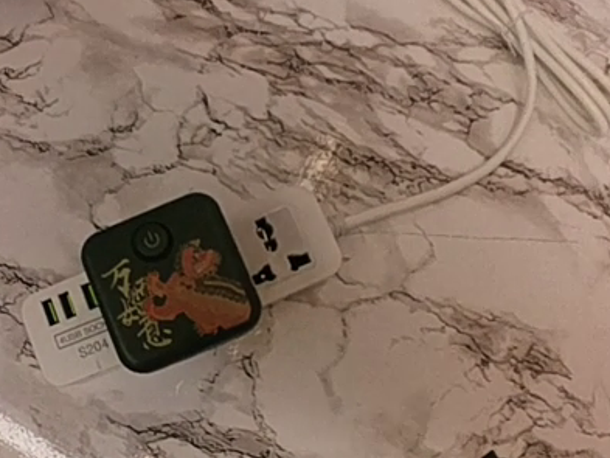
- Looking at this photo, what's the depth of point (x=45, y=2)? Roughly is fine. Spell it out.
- Twelve inches
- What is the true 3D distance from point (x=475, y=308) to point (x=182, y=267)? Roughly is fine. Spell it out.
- Seven inches
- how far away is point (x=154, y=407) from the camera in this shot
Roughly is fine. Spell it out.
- Ten inches
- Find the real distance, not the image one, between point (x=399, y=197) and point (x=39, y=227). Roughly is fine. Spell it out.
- Eight inches
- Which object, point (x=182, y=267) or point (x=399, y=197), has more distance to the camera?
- Point (x=399, y=197)
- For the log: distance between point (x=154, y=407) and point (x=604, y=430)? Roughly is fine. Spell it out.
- Eleven inches
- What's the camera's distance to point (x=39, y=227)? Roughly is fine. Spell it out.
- Eleven inches
